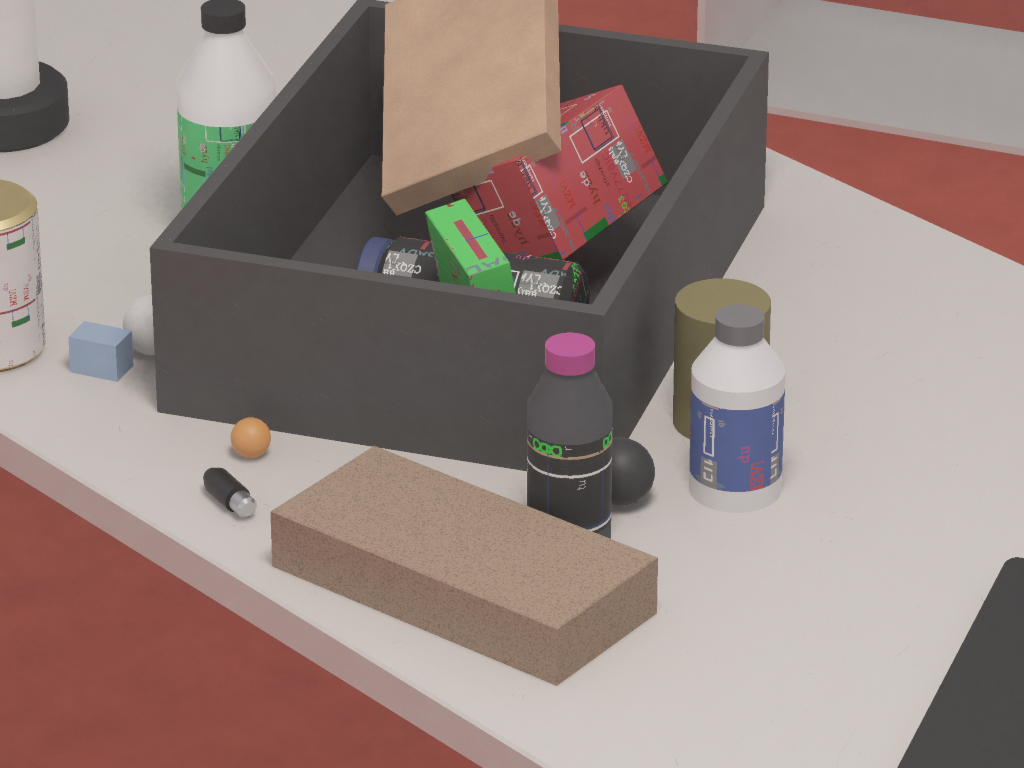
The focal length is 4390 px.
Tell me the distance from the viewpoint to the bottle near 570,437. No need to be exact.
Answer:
Approx. 2.6 m.
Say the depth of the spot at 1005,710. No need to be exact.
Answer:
Approx. 2.5 m.
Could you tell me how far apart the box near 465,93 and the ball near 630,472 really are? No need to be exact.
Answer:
Approx. 0.3 m.
